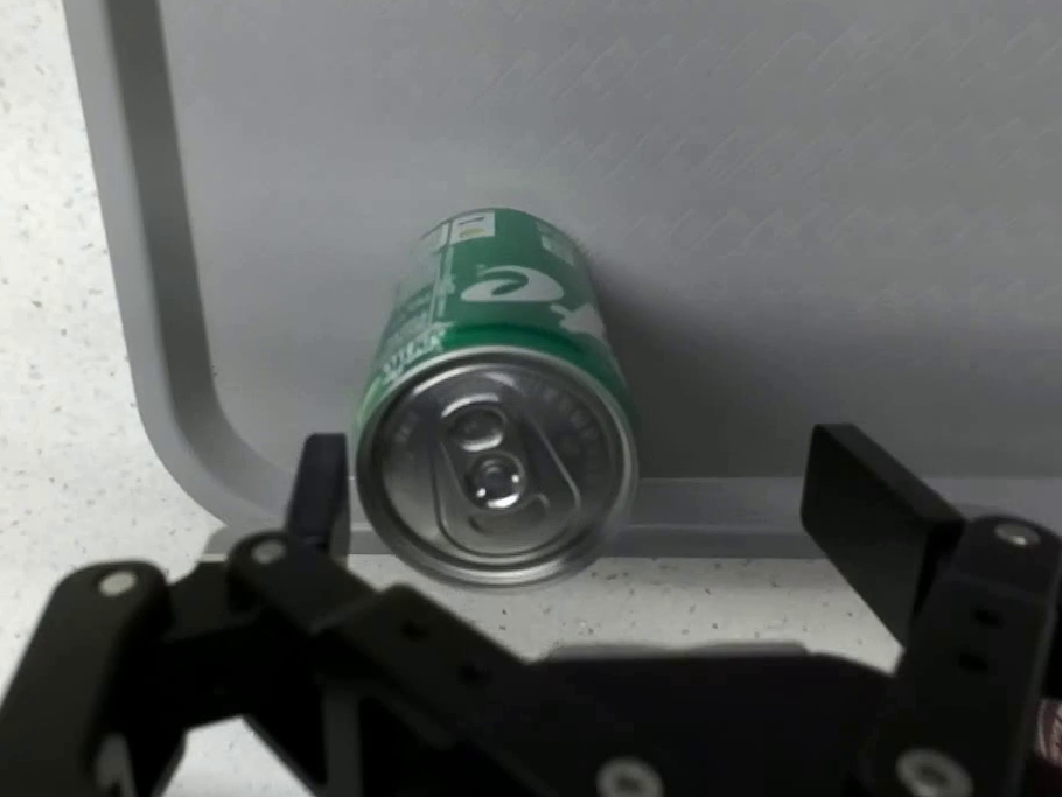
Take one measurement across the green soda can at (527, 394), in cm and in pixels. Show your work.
Real size ≈ 5.1 cm
Edges: (355, 415), (624, 383)
Apparent size = sqrt((624 - 355)^2 + (415 - 383)^2) = 271 px
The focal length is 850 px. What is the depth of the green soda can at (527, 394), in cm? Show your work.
Distance = focal length * real size / apparent size = 850 * 5.1 / 271 = 16.0 cm
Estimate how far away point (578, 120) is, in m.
0.235
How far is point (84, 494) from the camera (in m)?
0.298
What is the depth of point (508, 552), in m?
0.168
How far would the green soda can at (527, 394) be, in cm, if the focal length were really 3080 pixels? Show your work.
Distance = focal length * real size / apparent size = 3080 * 5.1 / 271 = 58.0 cm
